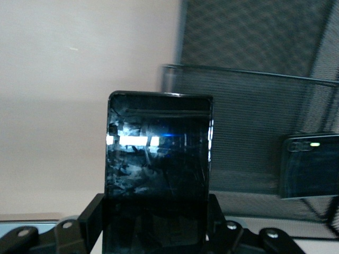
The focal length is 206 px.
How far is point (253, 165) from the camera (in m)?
0.384
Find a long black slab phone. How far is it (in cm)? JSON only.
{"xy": [158, 153], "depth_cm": 15.0}
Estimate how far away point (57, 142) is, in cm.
37.2
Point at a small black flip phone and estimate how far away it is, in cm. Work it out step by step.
Pixel: (309, 165)
Endpoints: (308, 134), (308, 196)
Size in pixels = 196 - 134 = 62 px
Real size ~ 9.9 cm
Distance from the camera = focal length * real size / size in pixels = 206 * 9.9 / 62 = 32.9 cm
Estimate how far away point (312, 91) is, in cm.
35.0
